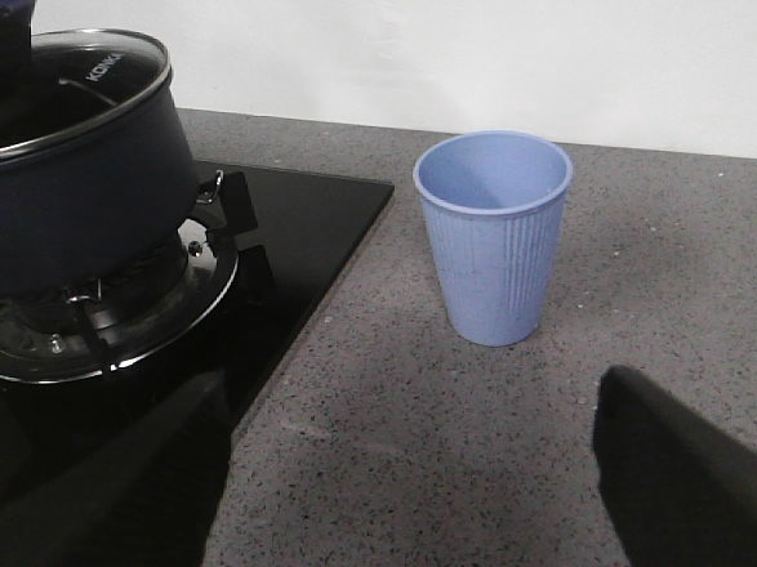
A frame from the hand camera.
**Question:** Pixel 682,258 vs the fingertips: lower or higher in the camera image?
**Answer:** Higher

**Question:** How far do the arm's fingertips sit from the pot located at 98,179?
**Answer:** 272 mm

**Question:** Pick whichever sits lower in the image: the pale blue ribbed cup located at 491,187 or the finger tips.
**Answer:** The finger tips

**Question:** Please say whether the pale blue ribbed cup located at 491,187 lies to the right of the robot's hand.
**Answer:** Yes

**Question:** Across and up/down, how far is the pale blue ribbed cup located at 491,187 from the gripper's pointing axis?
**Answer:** 47 mm right and 29 mm down

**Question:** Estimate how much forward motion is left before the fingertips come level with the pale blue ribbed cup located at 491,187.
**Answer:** 262 mm

